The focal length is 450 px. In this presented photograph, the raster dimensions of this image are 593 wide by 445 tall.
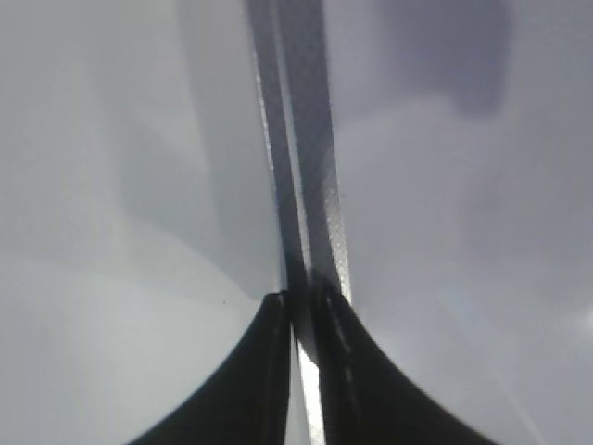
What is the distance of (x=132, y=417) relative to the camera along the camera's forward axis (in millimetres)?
159

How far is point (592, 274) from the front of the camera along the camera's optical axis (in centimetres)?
15.3

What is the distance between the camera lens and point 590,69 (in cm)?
12.9

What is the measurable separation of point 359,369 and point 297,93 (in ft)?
0.228

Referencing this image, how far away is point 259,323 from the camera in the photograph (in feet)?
0.319

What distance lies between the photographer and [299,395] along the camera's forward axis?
14.1cm

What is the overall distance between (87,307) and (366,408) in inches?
4.03

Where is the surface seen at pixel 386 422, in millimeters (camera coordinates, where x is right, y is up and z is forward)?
(13, -31, 66)

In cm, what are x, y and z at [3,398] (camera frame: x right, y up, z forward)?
(-9.8, -6.4, 15.3)

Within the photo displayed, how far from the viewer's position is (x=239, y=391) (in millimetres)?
75

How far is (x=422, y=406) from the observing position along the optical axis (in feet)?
0.233

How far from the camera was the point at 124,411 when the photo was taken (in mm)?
157

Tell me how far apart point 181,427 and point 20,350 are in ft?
0.357

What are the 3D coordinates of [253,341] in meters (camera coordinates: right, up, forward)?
(-0.009, -0.027, 0.092)

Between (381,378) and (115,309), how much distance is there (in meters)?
0.094

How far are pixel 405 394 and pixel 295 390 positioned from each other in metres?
0.074

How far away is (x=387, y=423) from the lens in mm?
66
